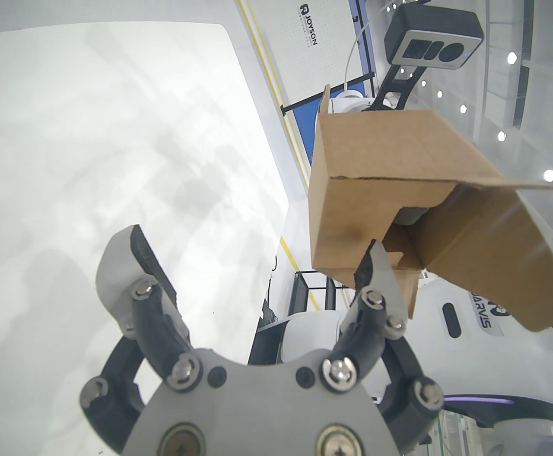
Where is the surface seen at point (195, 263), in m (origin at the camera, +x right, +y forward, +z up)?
(-0.114, 0.345, -0.052)

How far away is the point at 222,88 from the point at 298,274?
218.3cm

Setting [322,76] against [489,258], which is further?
[322,76]

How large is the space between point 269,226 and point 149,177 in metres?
0.403

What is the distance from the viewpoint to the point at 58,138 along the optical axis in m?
0.190

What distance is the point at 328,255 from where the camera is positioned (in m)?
0.137

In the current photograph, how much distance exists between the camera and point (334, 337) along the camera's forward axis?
1.793ft

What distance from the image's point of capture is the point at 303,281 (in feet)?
8.103

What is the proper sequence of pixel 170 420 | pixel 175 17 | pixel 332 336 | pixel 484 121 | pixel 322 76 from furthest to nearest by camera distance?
pixel 484 121, pixel 322 76, pixel 175 17, pixel 332 336, pixel 170 420

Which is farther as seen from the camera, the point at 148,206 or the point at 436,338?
the point at 436,338

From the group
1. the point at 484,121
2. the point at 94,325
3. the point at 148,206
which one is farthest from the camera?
the point at 484,121

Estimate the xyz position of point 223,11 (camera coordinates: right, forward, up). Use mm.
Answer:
(-381, 1786, 2056)

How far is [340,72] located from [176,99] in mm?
2938

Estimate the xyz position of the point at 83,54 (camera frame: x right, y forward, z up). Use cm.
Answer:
(-20.8, 21.2, 20.5)

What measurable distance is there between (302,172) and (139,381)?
346.3 cm

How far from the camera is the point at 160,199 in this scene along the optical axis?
0.967ft

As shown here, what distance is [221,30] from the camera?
0.506 m

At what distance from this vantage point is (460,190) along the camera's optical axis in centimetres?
10.9

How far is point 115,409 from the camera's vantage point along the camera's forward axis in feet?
0.203

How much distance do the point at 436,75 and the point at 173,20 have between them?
623.9 cm

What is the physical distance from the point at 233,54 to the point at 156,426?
2.414 ft

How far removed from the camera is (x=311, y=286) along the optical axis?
2755 mm

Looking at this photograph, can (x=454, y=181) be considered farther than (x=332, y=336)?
No
